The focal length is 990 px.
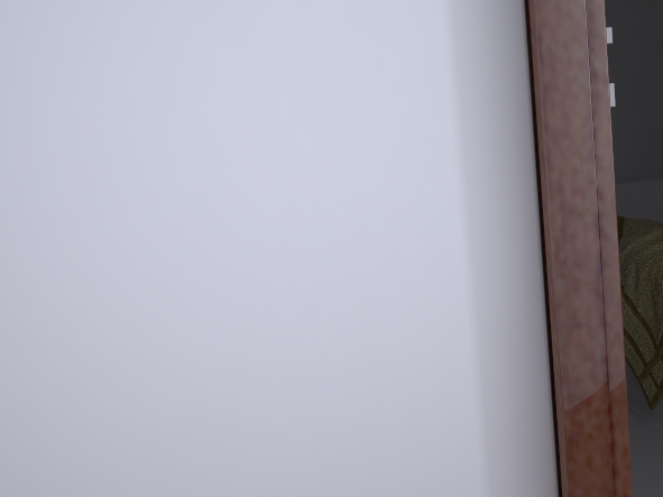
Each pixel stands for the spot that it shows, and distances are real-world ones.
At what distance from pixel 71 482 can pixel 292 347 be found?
273 mm

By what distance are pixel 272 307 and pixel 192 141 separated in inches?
7.8

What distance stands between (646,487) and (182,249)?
172 centimetres

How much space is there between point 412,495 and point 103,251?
1.46 feet

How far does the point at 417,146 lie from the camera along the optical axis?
108cm

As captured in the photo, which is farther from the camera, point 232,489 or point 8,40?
point 232,489

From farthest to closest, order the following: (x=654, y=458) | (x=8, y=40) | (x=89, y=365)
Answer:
(x=654, y=458) → (x=89, y=365) → (x=8, y=40)

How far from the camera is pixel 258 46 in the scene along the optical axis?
1033mm

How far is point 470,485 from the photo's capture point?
3.82ft

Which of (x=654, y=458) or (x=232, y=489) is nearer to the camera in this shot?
(x=232, y=489)

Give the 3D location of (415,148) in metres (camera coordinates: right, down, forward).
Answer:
(0.09, -0.11, 1.08)

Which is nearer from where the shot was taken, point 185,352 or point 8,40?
point 8,40

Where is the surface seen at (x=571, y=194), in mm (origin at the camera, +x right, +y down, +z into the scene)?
(260, -58, 1068)

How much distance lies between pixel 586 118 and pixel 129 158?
48 centimetres

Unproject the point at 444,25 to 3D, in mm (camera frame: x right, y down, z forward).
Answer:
(123, -242, 1064)

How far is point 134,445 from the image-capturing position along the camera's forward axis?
42.7 inches

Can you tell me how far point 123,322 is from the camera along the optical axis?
3.47 feet

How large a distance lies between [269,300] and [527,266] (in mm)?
296

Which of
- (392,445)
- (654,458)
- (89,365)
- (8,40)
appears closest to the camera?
(8,40)

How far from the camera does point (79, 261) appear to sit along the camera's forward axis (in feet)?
3.41

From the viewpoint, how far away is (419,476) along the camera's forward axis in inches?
45.3

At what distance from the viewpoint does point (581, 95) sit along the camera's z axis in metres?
1.05

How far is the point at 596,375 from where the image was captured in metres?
1.11
